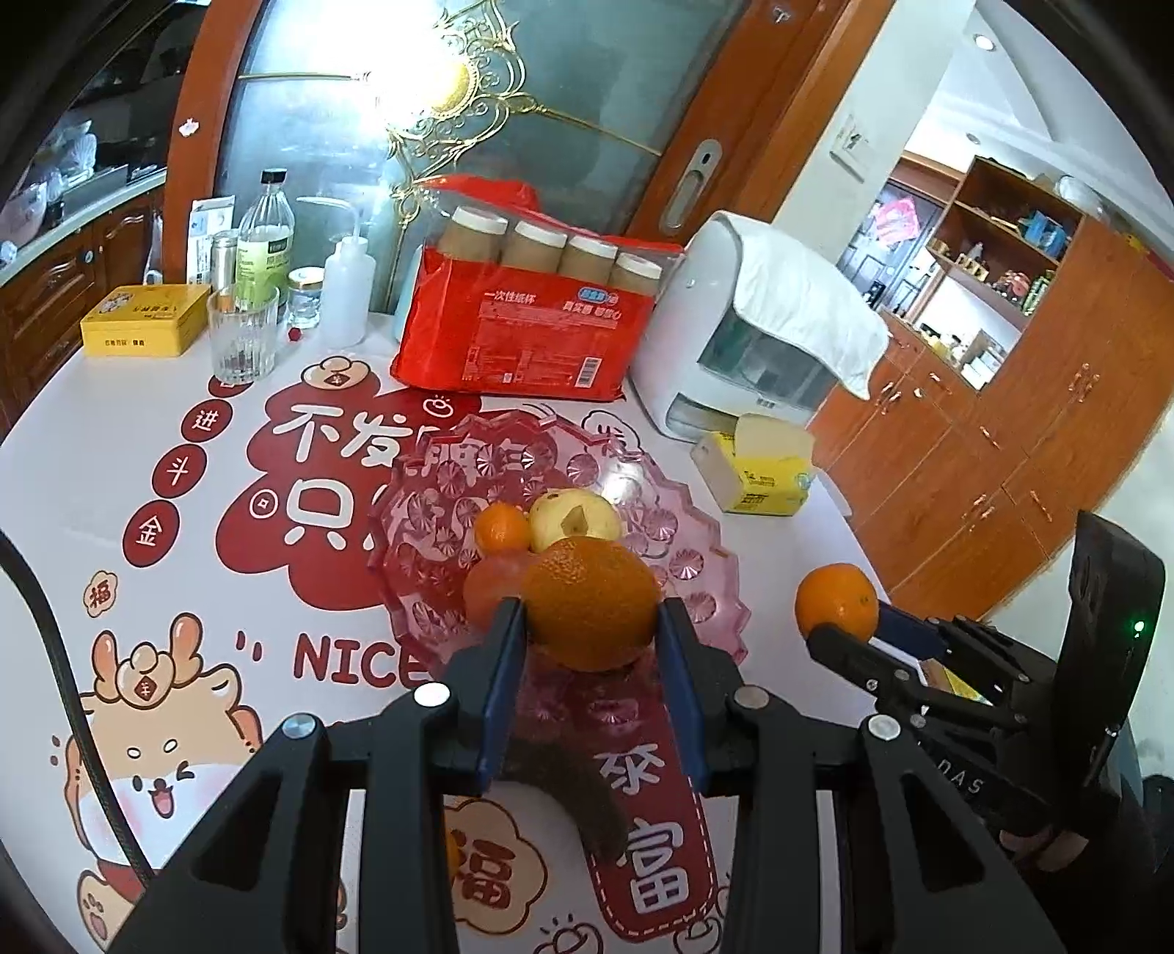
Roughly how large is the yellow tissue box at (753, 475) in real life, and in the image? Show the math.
Real size ≈ 12.0 cm
Opposite edges: (753, 415), (753, 514)
Size in pixels = 514 − 415 = 99 px
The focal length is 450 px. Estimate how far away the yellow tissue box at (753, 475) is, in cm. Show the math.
Distance from the camera = focal length × real size / size in pixels = 450 × 12.0 / 99 = 54.5 cm
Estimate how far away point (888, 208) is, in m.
2.009
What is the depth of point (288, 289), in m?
0.420
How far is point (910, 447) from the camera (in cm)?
157.2
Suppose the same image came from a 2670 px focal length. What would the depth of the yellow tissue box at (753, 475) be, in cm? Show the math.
Distance from the camera = focal length × real size / size in pixels = 2670 × 12.0 / 99 = 323.6 cm
